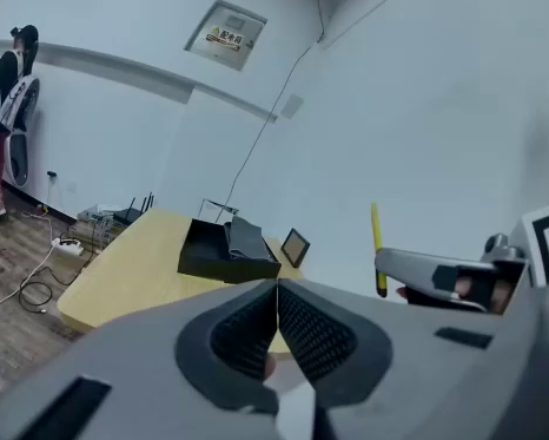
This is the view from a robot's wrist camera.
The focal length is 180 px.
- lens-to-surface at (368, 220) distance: 48.5 centimetres
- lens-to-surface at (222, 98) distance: 106.5 centimetres
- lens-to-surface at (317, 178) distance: 75.7 centimetres
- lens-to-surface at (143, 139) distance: 107.1 centimetres
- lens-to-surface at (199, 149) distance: 115.4 centimetres
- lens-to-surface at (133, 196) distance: 118.7 centimetres
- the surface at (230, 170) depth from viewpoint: 127.0 centimetres
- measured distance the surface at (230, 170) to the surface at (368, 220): 105.8 centimetres
